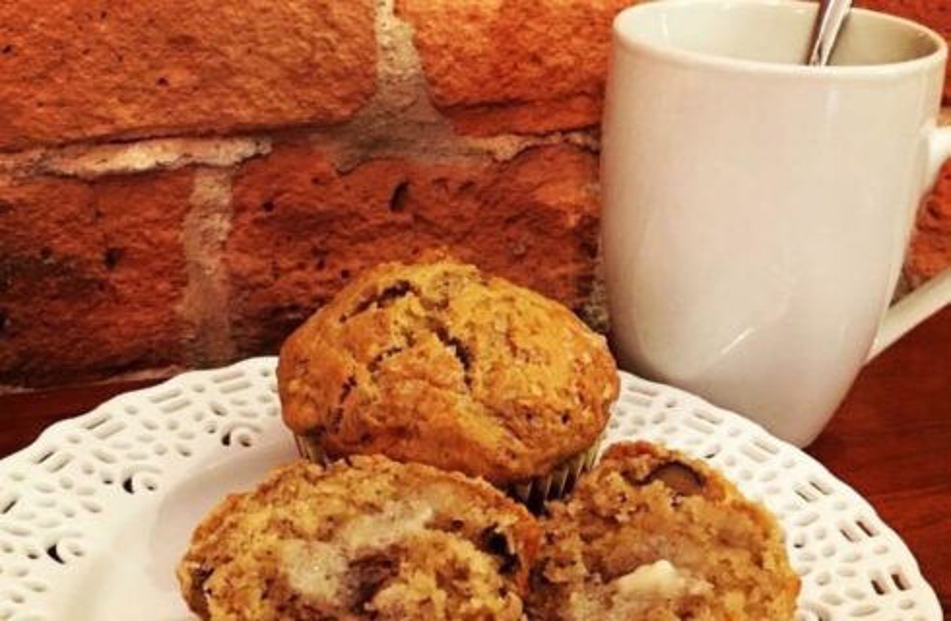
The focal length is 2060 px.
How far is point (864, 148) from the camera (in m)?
0.489
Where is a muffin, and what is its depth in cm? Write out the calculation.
Pixel: (449, 377)
Edges: (282, 354), (612, 400)
Apparent span = √((612 − 282)² + (400 − 354)²) = 333 px
True span ≈ 7.7 cm
Depth = focal length × true span / apparent span = 2060 × 7.7 / 333 = 47.6 cm
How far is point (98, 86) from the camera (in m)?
0.526
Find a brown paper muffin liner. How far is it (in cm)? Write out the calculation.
Pixel: (523, 490)
Edges: (297, 451), (577, 478)
Apparent span = √((577 − 297)² + (478 − 451)²) = 281 px
True span ≈ 6.6 cm
Depth = focal length × true span / apparent span = 2060 × 6.6 / 281 = 48.4 cm
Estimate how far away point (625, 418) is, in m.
0.523
